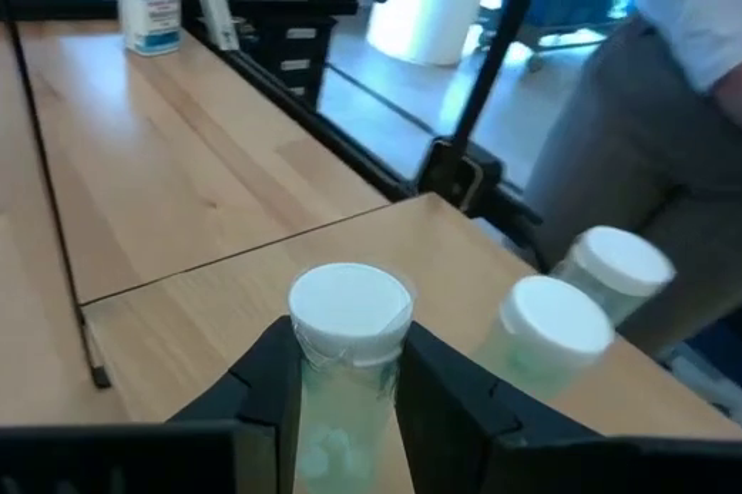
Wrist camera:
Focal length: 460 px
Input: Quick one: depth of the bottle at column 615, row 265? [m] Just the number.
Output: 0.144
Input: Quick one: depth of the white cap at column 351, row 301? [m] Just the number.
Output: 0.096
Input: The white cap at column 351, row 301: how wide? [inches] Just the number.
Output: 1.0
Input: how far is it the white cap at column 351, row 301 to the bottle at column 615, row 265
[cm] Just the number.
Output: 10.0
